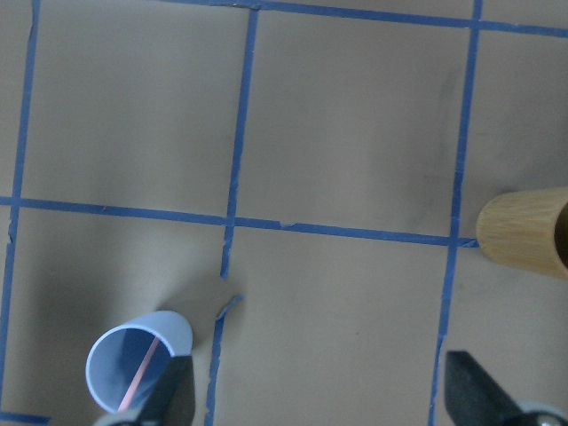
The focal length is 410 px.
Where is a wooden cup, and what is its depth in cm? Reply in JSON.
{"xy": [521, 231], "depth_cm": 36.2}
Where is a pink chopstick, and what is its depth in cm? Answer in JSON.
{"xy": [133, 388], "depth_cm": 38.6}
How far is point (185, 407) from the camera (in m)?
0.132
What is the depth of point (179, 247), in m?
0.455
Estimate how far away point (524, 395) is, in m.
0.451
